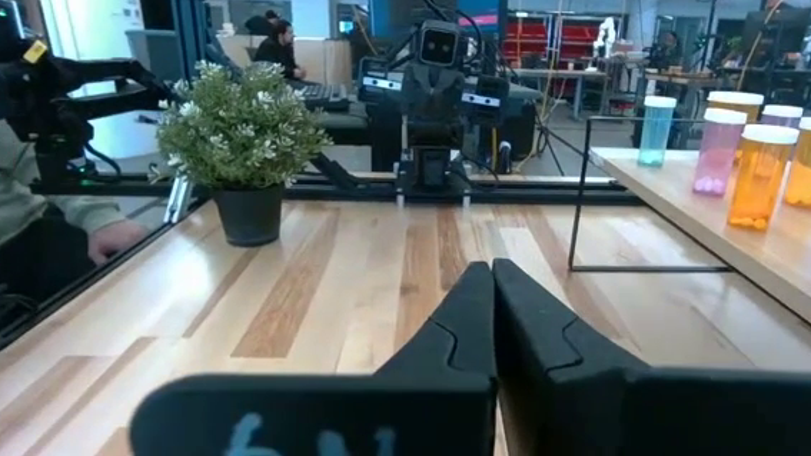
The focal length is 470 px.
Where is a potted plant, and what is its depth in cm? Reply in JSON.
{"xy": [241, 136], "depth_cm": 50.1}
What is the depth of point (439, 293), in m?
0.488
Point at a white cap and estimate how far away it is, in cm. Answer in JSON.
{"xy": [777, 135], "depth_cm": 26.6}
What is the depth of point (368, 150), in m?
1.195
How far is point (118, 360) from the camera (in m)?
0.368
